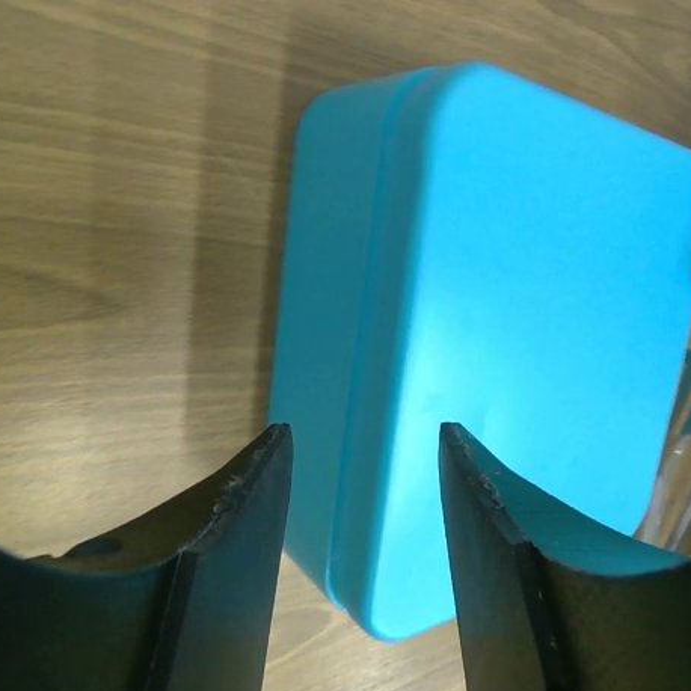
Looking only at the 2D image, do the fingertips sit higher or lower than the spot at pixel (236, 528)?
Higher.
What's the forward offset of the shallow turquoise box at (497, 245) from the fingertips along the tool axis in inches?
About 2.3 inches.
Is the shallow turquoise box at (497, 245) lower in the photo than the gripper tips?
No.
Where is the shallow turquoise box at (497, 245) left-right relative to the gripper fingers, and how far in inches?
Right 1.6 inches.
